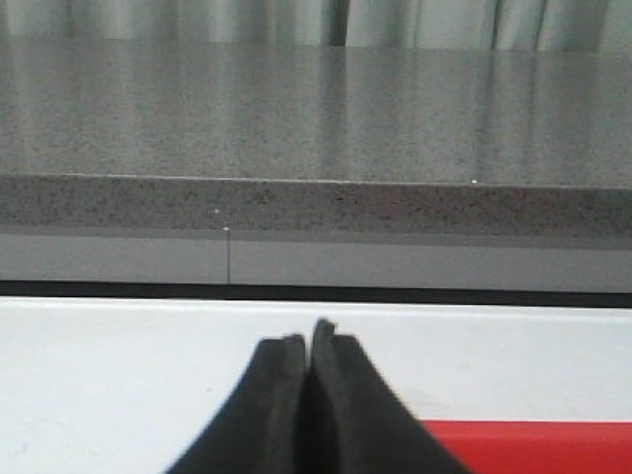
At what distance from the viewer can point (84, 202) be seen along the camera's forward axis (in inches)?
21.35

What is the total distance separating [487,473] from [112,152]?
0.364 meters

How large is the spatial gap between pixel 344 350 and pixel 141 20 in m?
1.070

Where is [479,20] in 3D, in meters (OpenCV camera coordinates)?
(0.233, -0.309, 1.081)

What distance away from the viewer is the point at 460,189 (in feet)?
1.769

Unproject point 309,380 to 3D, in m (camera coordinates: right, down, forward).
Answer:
(-0.001, 0.021, 0.114)

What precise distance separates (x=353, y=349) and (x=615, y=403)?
15.95 inches

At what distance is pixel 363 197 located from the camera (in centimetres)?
54.2

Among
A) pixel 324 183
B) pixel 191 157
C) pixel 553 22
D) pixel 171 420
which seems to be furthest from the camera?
pixel 553 22

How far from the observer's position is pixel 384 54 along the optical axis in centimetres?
105.4

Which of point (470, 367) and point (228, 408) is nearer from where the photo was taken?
point (228, 408)

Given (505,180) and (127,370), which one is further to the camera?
(505,180)

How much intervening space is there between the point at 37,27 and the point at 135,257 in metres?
0.683

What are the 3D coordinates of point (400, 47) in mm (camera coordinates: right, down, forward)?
(126, -282, 1123)

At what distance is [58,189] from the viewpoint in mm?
538

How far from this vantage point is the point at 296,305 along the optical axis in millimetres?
571

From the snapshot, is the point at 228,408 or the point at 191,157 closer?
the point at 228,408

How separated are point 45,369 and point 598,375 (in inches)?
13.90

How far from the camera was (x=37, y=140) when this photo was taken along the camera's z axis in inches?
24.04

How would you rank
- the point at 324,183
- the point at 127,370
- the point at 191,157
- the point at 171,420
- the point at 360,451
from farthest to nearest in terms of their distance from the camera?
the point at 191,157 → the point at 324,183 → the point at 127,370 → the point at 171,420 → the point at 360,451

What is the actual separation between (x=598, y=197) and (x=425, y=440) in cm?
49.3

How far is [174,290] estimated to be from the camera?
585 mm

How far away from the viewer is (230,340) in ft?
1.721
